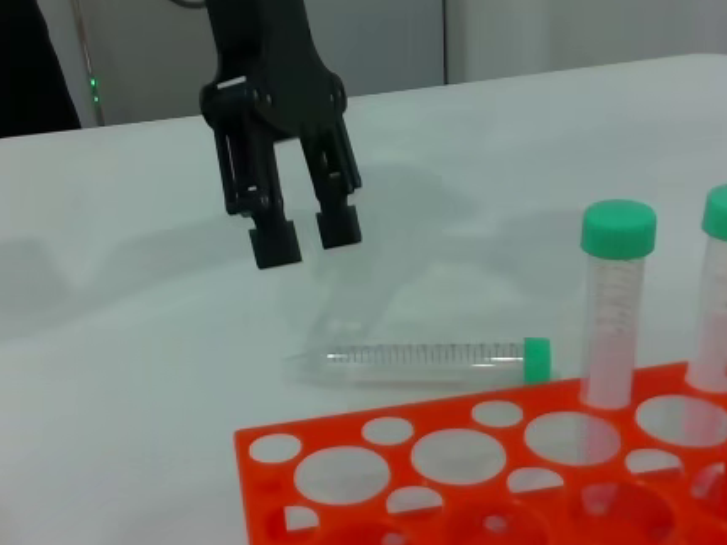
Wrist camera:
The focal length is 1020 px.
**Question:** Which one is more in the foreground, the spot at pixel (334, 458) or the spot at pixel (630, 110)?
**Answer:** The spot at pixel (334, 458).

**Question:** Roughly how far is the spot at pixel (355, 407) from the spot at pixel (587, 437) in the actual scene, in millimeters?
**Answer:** 152 millimetres.

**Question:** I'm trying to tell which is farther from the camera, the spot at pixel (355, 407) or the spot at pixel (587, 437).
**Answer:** The spot at pixel (355, 407).

